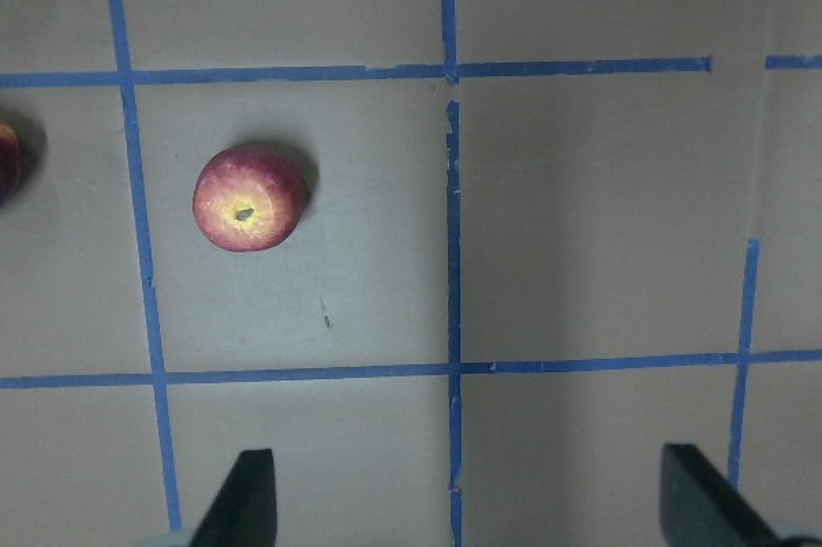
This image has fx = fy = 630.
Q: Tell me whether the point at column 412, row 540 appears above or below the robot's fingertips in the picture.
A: below
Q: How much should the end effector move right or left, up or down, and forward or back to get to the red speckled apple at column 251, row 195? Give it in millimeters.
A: 122 mm left, 52 mm up, 266 mm forward
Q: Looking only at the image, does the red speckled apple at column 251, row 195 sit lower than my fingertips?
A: no
